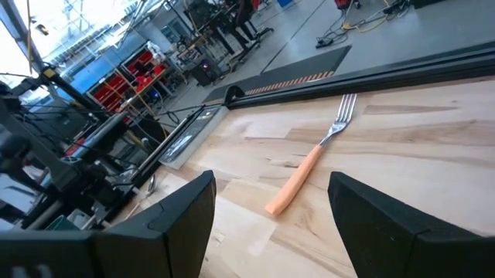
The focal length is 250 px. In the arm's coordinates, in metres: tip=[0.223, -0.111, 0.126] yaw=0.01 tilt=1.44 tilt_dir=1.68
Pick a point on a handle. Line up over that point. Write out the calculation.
Handle: pixel (275, 207)
Where the gripper would land: below the image
Error right in the image ≈ -0.071 m
Error up in the image ≈ 0.131 m
Image right, in the arm's axes = (cos(yaw), sin(yaw)) = (cos(0.01), sin(0.01)) = (1.000, 0.010)
Image up, in the arm's axes = (-sin(yaw), cos(yaw)) = (-0.010, 1.000)
Move = error right * image right + error up * image up = -0.071 * (1.000, 0.010) + 0.131 * (-0.010, 1.000) = (-0.072, 0.130) m
Goal = tip + move = (0.223, -0.111) + (-0.072, 0.130) = (0.151, 0.019) m
Distance to move = sqrt((-0.072)^2 + 0.130^2) = 0.149 m
Already lined up (within 0.02 m)? 0.149 >= 0.02, so no
